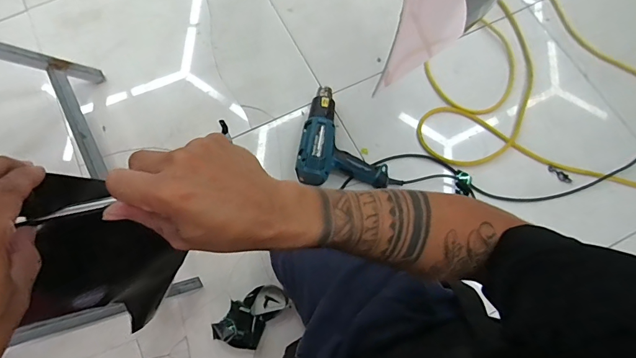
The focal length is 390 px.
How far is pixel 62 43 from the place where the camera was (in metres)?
1.00

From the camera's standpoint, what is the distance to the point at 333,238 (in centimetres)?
28.8

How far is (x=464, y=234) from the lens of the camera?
12.78 inches

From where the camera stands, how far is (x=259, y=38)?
1011 millimetres

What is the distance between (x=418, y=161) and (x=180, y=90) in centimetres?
60.3

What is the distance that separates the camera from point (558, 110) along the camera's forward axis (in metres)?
0.97

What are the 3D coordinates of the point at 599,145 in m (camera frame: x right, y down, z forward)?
(0.675, -0.080, 0.957)

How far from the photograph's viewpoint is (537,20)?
3.460 ft

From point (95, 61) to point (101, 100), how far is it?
0.12 metres

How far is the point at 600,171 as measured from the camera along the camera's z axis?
97.0cm

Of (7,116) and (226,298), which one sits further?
(7,116)

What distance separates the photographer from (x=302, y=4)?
40.75 inches

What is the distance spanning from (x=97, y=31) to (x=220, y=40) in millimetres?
338

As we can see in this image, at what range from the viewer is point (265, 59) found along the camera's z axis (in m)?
0.99

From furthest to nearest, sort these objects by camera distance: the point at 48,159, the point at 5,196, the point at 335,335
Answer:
the point at 48,159 > the point at 335,335 > the point at 5,196

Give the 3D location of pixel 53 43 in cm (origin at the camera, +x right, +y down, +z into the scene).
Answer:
(-69.5, -35.5, 100.4)

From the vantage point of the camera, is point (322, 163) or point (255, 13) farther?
point (255, 13)

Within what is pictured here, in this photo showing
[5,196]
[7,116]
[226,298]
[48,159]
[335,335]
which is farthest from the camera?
[7,116]

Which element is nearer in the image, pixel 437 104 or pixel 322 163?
pixel 322 163

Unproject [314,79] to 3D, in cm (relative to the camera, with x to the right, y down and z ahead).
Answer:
(-1.0, -24.2, 95.1)

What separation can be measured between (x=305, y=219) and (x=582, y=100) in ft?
3.25

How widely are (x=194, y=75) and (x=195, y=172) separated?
2.642 ft

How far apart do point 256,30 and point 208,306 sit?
0.69 meters
